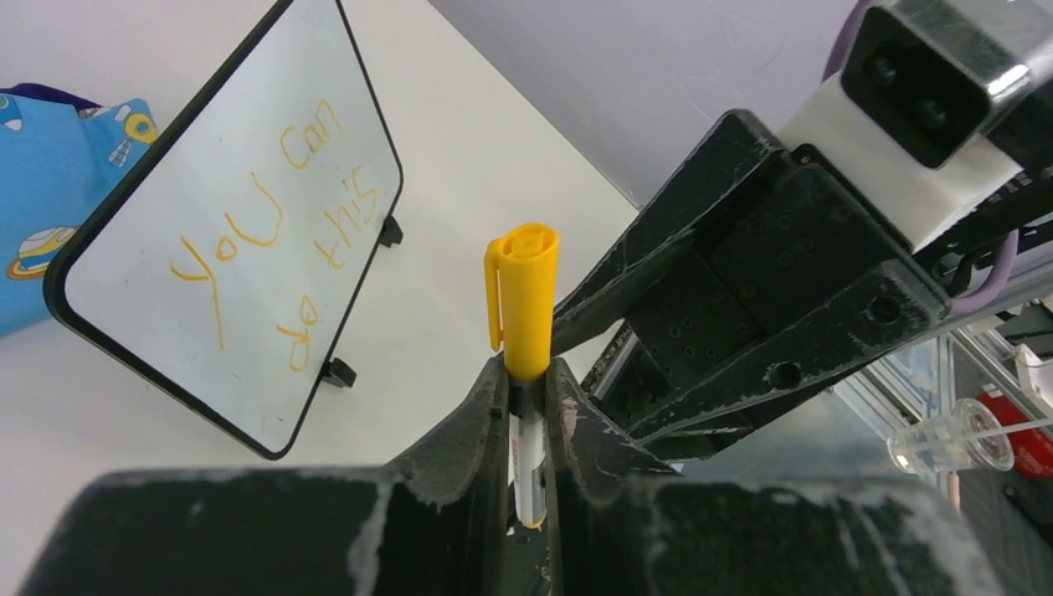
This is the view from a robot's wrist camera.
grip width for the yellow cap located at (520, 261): 0.6 inches
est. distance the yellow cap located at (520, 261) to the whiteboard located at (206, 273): 10.4 inches
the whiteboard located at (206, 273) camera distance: 11.6 inches
